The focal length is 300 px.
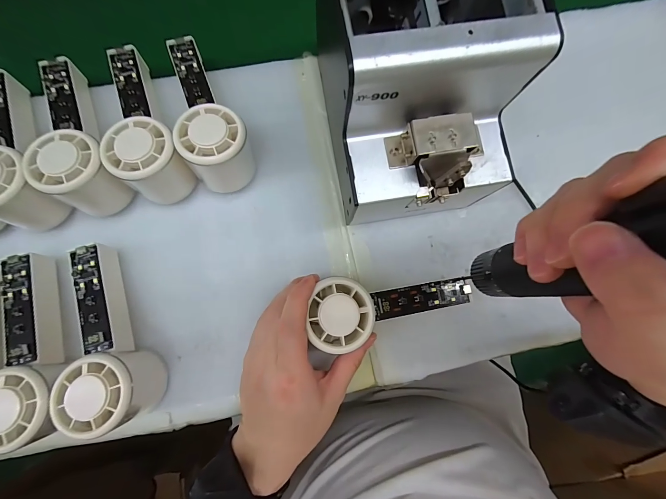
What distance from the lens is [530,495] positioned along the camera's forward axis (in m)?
0.248

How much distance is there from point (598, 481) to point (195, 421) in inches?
29.29

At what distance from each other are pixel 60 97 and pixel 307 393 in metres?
0.343

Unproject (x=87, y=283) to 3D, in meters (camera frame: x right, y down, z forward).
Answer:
(-0.207, 0.029, 0.251)

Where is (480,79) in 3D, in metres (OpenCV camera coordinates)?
(0.114, -0.131, 0.230)

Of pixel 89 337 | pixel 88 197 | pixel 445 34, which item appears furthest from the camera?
pixel 88 197

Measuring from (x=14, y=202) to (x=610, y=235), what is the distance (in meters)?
0.381

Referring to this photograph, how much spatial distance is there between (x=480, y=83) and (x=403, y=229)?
0.438ft

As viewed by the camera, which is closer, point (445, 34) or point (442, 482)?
point (445, 34)

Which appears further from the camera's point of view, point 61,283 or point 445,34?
point 61,283

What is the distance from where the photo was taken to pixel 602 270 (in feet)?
0.323

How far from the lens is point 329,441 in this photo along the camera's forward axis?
309mm

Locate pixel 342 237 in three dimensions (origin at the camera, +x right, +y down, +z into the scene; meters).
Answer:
(0.009, -0.012, 0.292)

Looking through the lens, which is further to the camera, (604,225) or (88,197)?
(88,197)

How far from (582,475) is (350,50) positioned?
2.708ft

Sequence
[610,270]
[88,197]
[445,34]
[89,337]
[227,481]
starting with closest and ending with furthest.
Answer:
[610,270] → [445,34] → [227,481] → [89,337] → [88,197]

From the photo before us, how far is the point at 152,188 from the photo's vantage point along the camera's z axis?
26.4cm

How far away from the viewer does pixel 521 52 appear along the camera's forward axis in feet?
0.548

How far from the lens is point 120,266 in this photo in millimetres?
280

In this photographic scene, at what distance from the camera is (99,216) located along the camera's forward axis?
0.282m

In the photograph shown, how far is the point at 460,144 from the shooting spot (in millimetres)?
203

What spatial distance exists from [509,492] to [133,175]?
1.314 feet

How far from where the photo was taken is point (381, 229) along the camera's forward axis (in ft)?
0.961
